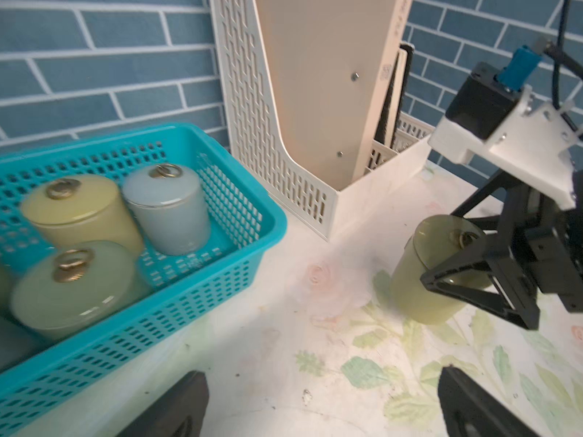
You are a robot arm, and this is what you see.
fingertip-to-teal basket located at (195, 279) distance = 5.7 inches
fingertip-to-tea canister located at (164, 195) distance = 10.5 inches
fingertip-to-cream perforated rack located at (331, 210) distance = 10.4 inches
